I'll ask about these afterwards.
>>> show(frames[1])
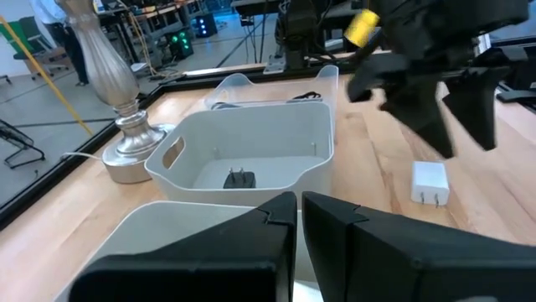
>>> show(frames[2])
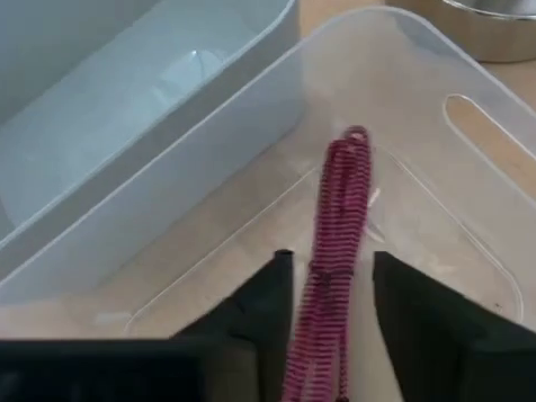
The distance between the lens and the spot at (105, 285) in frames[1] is 3.6 centimetres.
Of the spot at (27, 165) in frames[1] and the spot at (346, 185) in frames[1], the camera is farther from the spot at (27, 165) in frames[1].
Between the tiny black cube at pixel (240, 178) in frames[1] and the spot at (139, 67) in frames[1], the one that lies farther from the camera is the spot at (139, 67) in frames[1].
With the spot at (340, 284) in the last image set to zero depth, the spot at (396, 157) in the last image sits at 3.9 centimetres.
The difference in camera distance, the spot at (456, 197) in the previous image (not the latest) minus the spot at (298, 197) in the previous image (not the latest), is 4.6 centimetres.
